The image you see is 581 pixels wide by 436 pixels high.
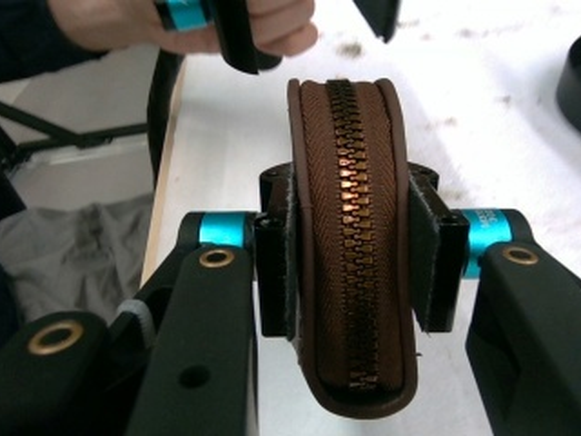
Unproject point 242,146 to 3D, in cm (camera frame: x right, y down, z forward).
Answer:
(-3.6, -5.4, 30.2)

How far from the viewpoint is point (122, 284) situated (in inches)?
13.15

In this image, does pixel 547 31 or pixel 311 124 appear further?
pixel 547 31

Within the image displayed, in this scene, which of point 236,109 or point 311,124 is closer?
point 311,124

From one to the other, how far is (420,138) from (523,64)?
0.438ft

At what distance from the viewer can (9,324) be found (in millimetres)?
320

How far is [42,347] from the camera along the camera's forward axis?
57mm

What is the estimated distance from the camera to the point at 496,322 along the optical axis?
0.072 m

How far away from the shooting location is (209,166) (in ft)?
0.960

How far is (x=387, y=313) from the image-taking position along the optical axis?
0.330 feet

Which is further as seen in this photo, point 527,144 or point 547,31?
point 547,31

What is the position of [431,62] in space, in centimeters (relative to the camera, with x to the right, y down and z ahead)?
(12.5, -13.7, 34.1)

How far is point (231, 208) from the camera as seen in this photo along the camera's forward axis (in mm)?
258

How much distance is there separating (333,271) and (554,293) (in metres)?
0.049

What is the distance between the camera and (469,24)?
0.379 meters

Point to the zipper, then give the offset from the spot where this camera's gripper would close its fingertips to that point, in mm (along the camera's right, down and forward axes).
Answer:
[347,226], offset (-1, -4, -13)

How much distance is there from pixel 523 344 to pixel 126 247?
350 mm

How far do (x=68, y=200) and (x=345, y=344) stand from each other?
1634 mm
